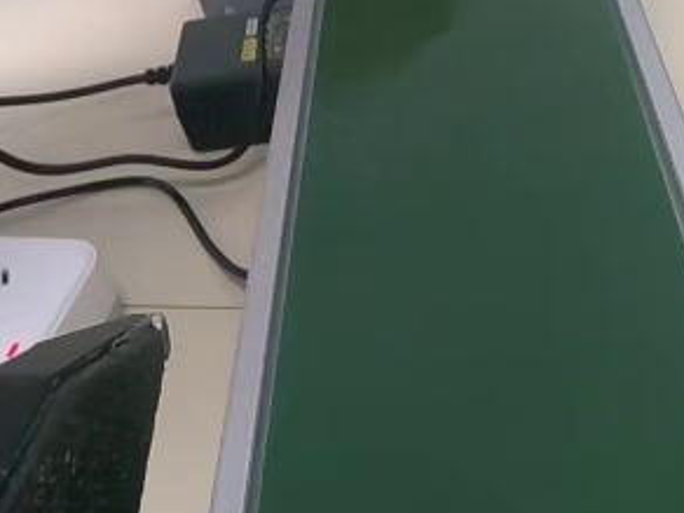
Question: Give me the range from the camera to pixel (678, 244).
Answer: 174 millimeters

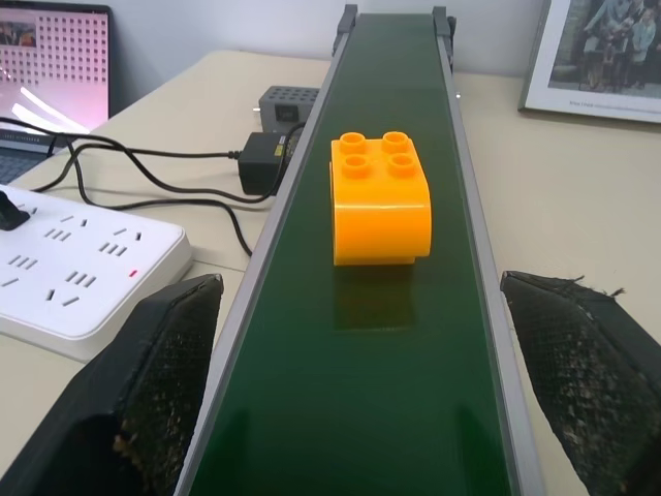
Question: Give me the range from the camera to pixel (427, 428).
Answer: 108 millimeters

